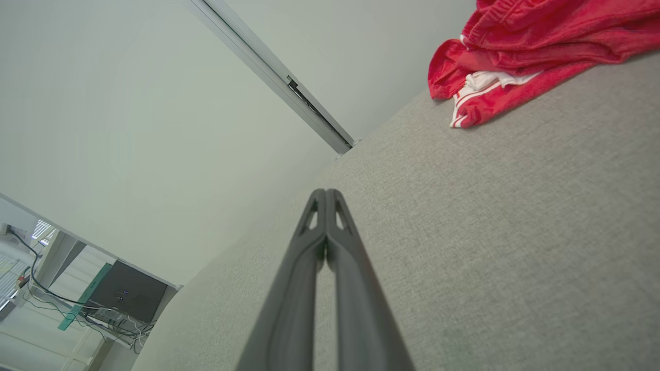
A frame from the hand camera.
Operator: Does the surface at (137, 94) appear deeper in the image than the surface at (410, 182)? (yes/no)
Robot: Yes.
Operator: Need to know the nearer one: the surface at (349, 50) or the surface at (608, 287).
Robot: The surface at (608, 287).
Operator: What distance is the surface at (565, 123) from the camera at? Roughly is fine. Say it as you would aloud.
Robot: One hundred eighty-nine millimetres.
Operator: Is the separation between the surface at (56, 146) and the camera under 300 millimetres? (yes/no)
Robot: No.
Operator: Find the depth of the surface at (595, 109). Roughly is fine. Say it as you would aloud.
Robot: One hundred seventy-nine millimetres.
